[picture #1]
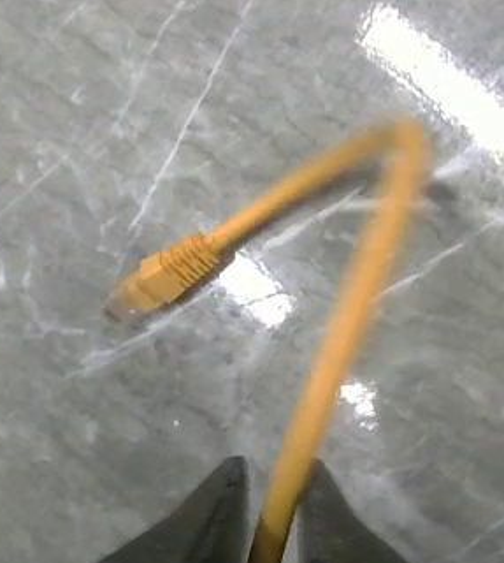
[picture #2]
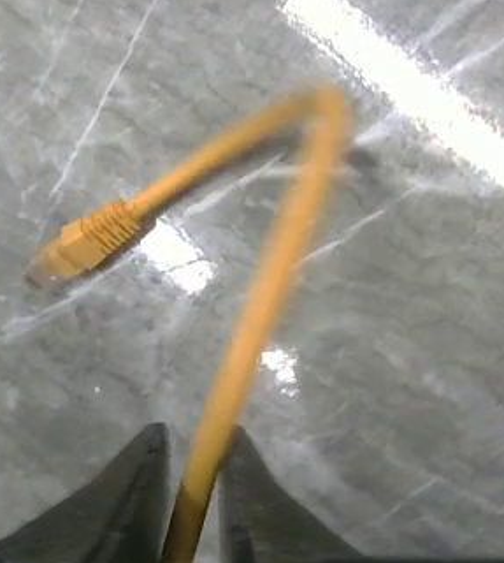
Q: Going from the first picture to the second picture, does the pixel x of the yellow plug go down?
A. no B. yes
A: B.
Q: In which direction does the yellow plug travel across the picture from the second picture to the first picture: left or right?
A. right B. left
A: A.
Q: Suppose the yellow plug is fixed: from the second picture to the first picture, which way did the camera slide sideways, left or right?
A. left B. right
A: A.
